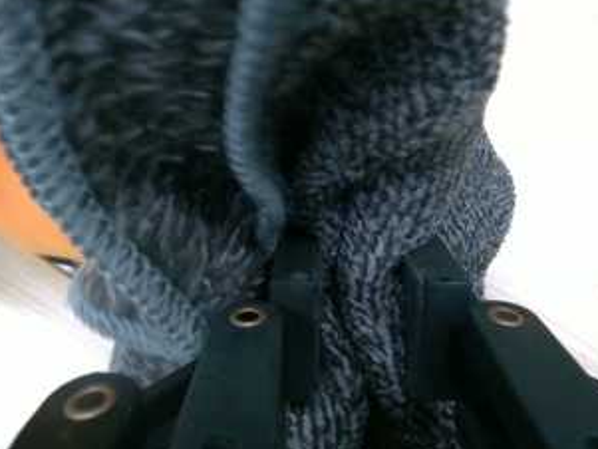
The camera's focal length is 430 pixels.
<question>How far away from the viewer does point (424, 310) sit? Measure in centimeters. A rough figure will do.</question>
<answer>7 cm</answer>
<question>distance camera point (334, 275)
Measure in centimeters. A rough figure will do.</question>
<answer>9 cm</answer>
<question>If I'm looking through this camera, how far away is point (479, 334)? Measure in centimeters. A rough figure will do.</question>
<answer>6 cm</answer>
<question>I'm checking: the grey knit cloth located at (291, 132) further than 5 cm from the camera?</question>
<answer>Yes</answer>
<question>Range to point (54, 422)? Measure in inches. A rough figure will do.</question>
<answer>2 in</answer>
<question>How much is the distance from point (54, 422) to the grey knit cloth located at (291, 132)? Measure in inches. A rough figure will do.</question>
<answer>2 in</answer>
